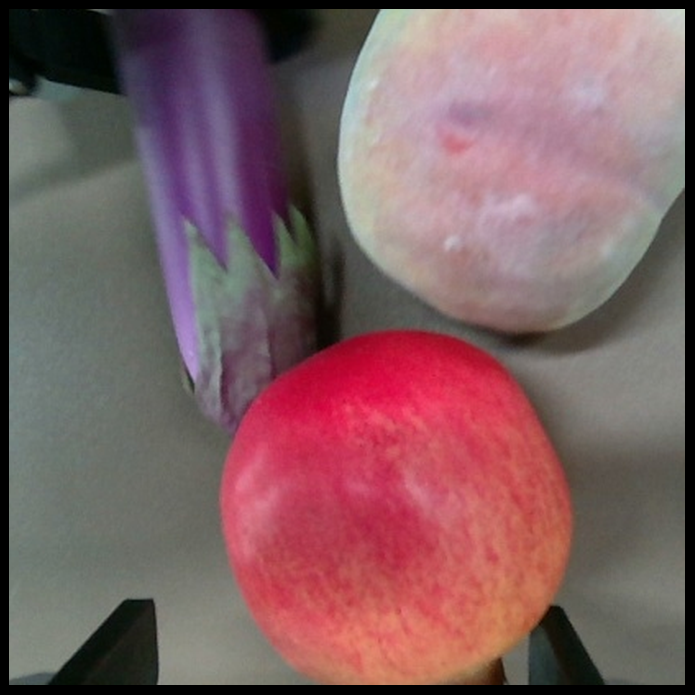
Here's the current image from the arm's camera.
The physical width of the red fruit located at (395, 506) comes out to 71 millimetres.
